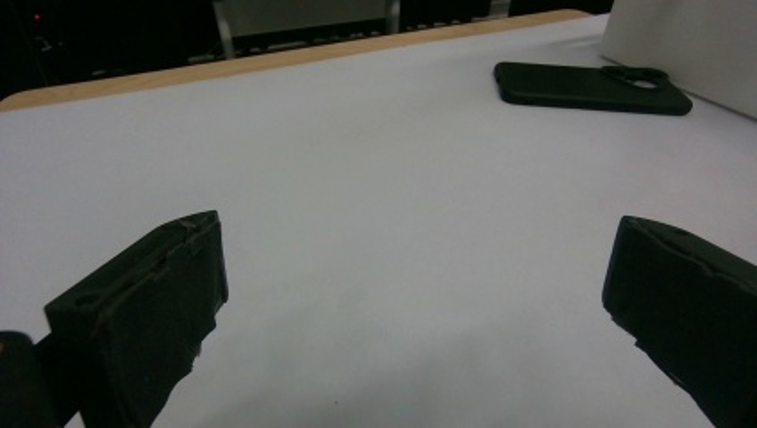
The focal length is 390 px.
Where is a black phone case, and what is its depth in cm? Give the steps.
Position in the image: (629, 90)
Edge pixels: (496, 80), (683, 93)
Size in pixels = sqrt((683 - 496)**2 + (93 - 80)**2) = 187 px
Real size ~ 16.6 cm
Distance = focal length * real size / size in pixels = 390 * 16.6 / 187 = 34.6 cm
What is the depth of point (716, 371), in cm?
6.6
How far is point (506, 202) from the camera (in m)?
0.243
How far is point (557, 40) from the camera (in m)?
0.475
